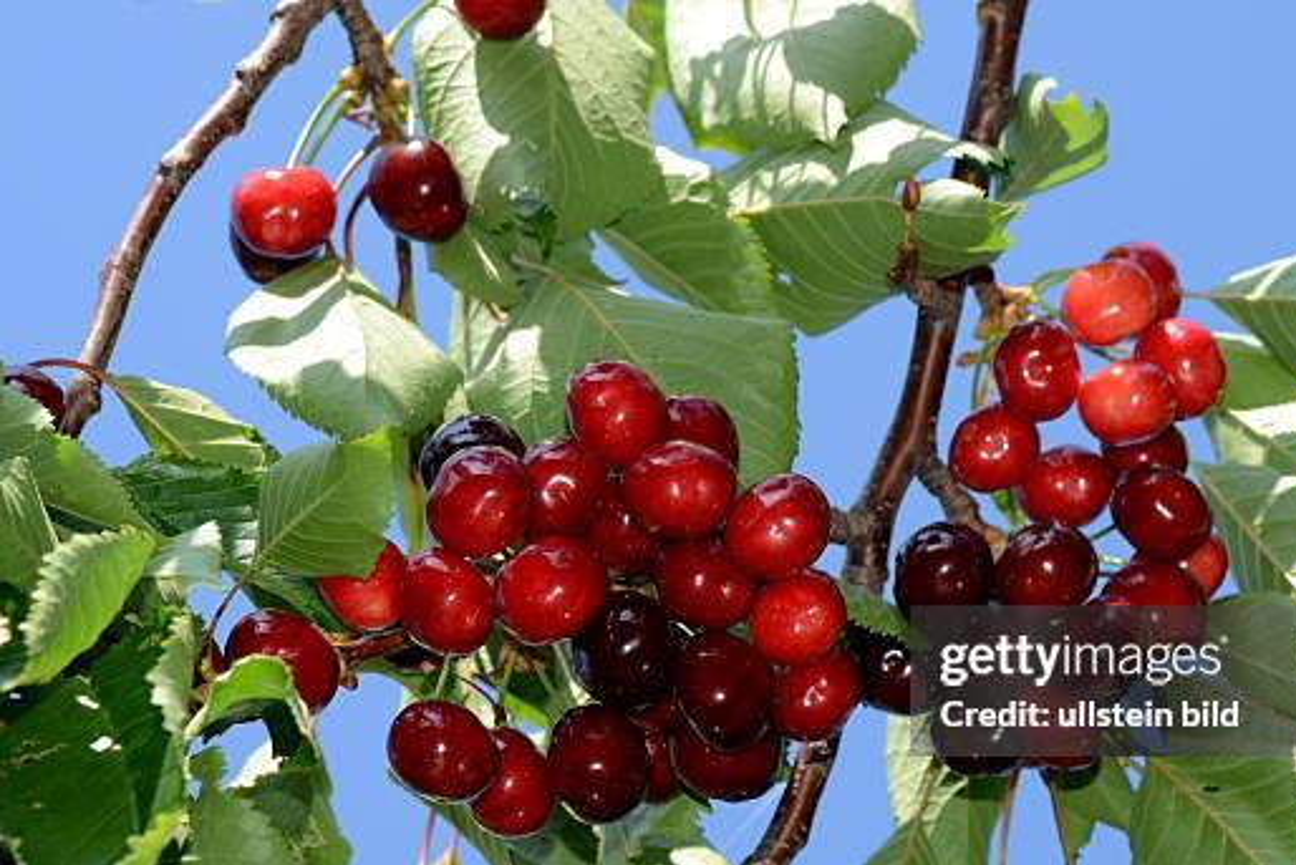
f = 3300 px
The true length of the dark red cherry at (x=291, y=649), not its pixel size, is 0.022 m.
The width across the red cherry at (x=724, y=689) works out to 0.023 m.
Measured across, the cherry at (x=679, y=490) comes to 0.021 m.
